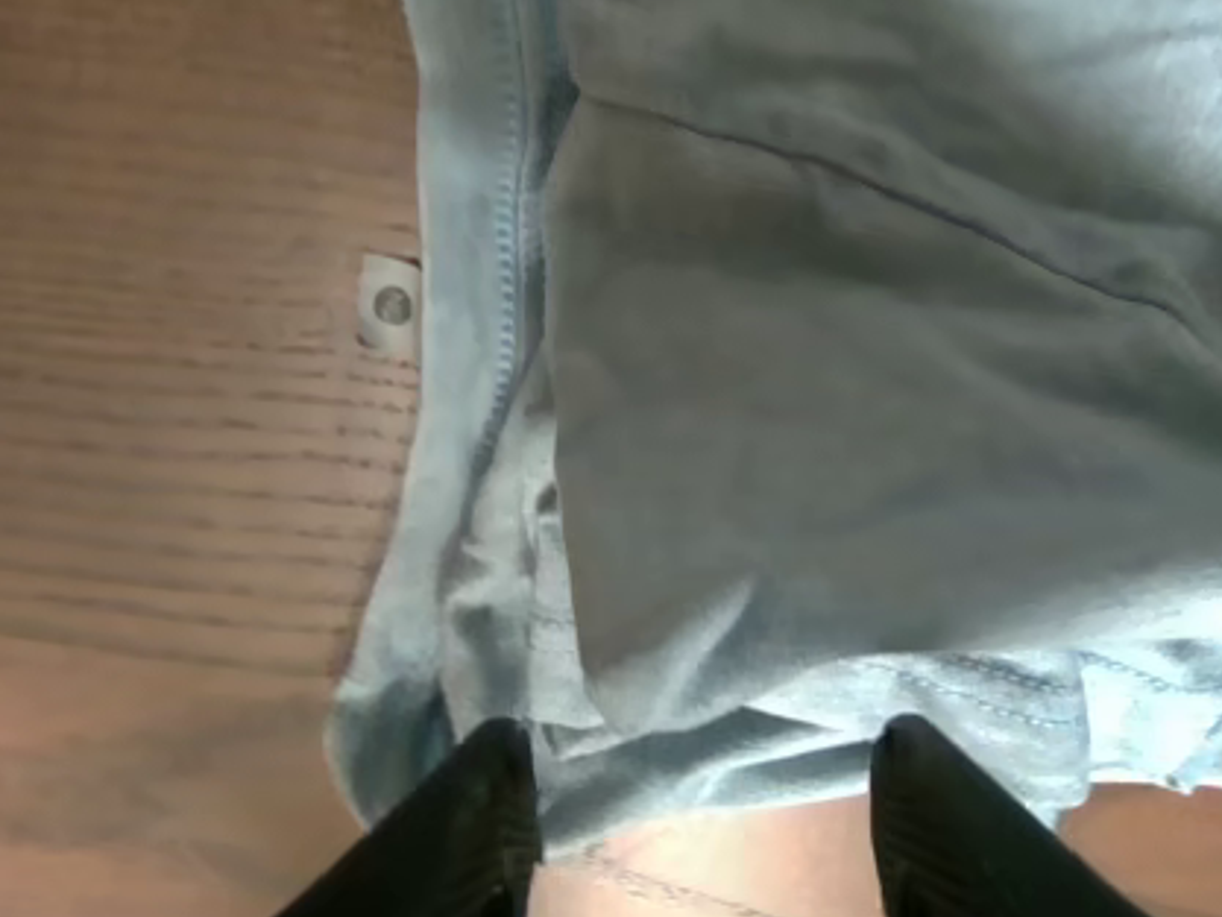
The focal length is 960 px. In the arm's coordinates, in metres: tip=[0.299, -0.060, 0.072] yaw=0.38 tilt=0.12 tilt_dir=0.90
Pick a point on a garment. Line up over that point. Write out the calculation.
Garment: pixel (1032, 309)
Where the gripper would land: (658, 495)
Offset right in the picture ≈ 0.064 m
Offset up in the picture ≈ 0.025 m
Picture right, in the arm's axes = (cos(yaw), sin(yaw)) = (cos(0.38), sin(0.38)) = (0.929, 0.371)
Picture up, in the arm's axes = (-sin(yaw), cos(yaw)) = (-0.371, 0.929)
Move = offset right × picture right + offset up × picture up = 0.064 × (0.929, 0.371) + 0.025 × (-0.371, 0.929) = (0.050, 0.047) m
New position = tip + move = (0.299, -0.060) + (0.050, 0.047) = (0.349, -0.013) m
Length of the move = √(0.050² + 0.047²) = 0.069 m
Lined up already (within 0.02 m)? 0.069 ≥ 0.02, so no
